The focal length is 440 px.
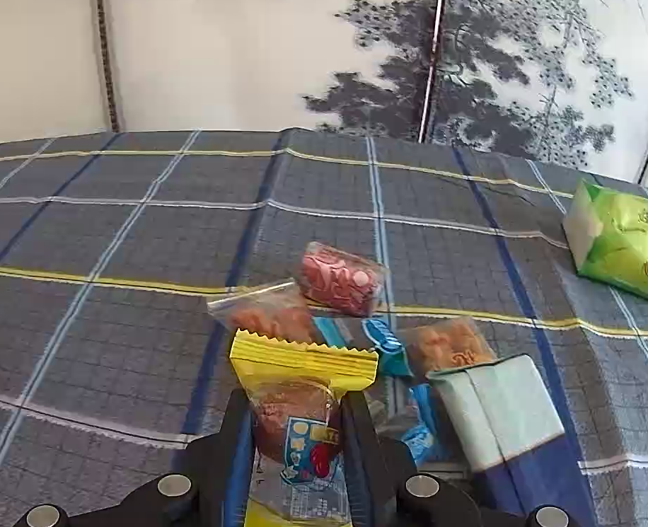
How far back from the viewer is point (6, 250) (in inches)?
11.86

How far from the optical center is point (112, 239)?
32.1 centimetres

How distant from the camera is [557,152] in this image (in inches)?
26.20

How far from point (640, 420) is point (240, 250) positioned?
30.5 centimetres

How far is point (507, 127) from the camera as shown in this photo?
636mm

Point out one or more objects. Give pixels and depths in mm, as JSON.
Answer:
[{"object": "yellow-edged snack packet", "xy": [304, 368], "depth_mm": 122}]

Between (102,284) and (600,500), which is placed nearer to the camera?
(600,500)

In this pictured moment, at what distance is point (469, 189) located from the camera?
0.424 m

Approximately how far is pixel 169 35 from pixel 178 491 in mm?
653

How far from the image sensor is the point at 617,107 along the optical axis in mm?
609

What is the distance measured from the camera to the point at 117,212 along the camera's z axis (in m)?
0.351

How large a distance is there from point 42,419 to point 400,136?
599 mm

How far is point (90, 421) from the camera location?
0.194m

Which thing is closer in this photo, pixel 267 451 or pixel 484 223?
pixel 267 451

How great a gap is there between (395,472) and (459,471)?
0.133 metres

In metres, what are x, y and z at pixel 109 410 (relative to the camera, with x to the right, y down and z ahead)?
(-0.113, 0.077, 0.201)

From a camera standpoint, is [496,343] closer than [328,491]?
No

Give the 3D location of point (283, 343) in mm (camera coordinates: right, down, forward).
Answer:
(-12, 23, 126)
